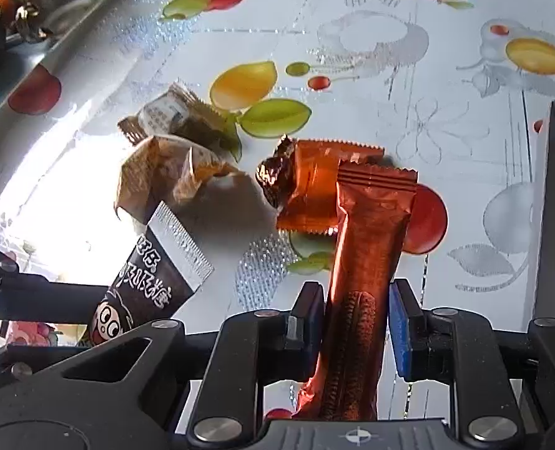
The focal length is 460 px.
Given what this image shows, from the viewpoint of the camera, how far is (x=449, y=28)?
0.36 meters

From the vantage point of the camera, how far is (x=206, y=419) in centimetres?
6.3

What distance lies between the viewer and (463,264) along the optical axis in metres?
0.24

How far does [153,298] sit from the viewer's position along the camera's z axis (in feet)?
0.53

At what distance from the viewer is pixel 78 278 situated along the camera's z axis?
279mm

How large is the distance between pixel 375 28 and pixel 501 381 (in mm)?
368

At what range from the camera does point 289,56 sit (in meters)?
0.37

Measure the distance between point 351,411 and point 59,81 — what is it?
0.40 metres

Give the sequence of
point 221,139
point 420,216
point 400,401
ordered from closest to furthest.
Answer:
point 400,401, point 420,216, point 221,139

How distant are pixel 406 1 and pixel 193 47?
0.672ft

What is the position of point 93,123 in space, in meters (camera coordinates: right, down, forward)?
(-0.156, -0.080, 0.362)

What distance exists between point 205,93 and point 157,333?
29.7cm

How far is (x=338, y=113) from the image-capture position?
0.32 m

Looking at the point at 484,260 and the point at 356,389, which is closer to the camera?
the point at 356,389

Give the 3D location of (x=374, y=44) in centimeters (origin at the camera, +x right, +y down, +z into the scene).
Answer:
(7.7, -14.9, 35.9)

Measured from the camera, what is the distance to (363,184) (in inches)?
6.47
